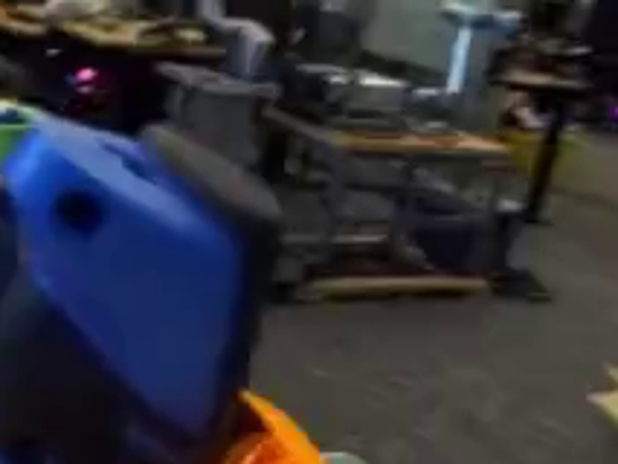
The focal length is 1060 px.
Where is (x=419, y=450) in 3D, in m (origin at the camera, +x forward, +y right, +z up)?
(3.395, 0.331, -0.681)

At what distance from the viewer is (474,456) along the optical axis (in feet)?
11.31

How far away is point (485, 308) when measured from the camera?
5024 millimetres

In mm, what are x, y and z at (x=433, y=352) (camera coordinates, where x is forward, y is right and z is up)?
(4345, 472, -477)

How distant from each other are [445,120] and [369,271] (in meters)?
0.73

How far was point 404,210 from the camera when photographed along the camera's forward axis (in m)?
4.95

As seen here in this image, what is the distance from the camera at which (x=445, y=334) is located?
457.5 centimetres

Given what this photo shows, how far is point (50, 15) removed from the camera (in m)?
4.31

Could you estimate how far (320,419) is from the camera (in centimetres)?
346.5

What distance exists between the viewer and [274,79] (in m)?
4.41

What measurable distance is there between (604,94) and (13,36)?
156.12 inches

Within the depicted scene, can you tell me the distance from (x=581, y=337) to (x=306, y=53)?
1.74 m

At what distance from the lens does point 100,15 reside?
14.720ft

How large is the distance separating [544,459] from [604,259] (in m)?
3.09
